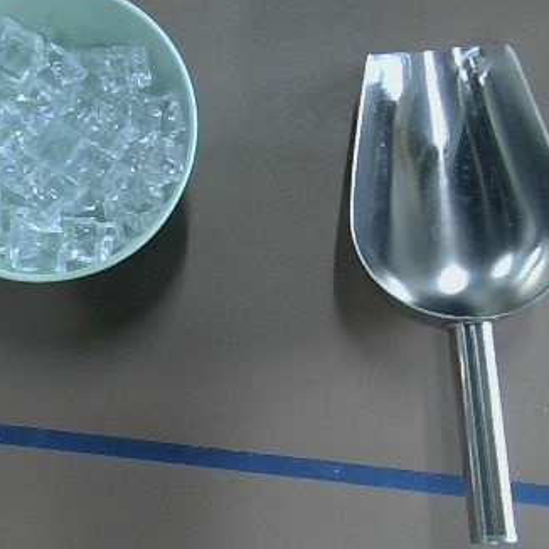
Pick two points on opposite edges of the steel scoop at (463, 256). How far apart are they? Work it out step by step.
True size: about 23.6 cm
Edges: (447, 49), (486, 543)
Size in the image = sqrt((486 - 447)^2 + (543 - 49)^2) = 496 px
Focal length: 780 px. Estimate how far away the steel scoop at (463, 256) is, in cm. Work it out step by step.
Depth = focal length * true size / size in the image = 780 * 23.6 / 496 = 37.1 cm
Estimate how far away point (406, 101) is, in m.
0.37
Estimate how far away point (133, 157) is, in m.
0.36
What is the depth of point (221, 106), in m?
0.40
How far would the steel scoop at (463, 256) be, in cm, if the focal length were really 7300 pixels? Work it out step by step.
Depth = focal length * true size / size in the image = 7300 * 23.6 / 496 = 347.3 cm
